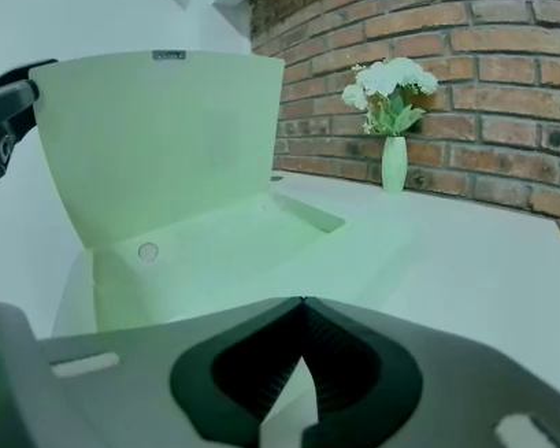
[request] How far apart, point to point, are the spot at column 403, row 40 and the flower vase located at column 395, row 162?
(1) 271 mm
(2) 159 mm
[reply] 1
[request] the depth at the flower vase located at column 395, row 162?
(1) 751 mm
(2) 94 mm
(3) 375 mm
(4) 187 mm
[reply] 3
[request] i need the depth for the spot at column 414, row 100
(1) 1316 mm
(2) 161 mm
(3) 324 mm
(4) 653 mm
[reply] 3
[request] Compare the depth of the spot at column 338, row 162 and the spot at column 403, row 40. Which is farther?
(1) the spot at column 338, row 162
(2) the spot at column 403, row 40
[reply] 1
[request] Of the spot at column 474, row 315 and the spot at column 407, row 28, is the latter farther from the camera?
(1) No
(2) Yes
[reply] 2
[request] distance from camera to the spot at column 296, row 302?
(1) 414 mm
(2) 103 mm
(3) 207 mm
(4) 52 mm
[reply] 2
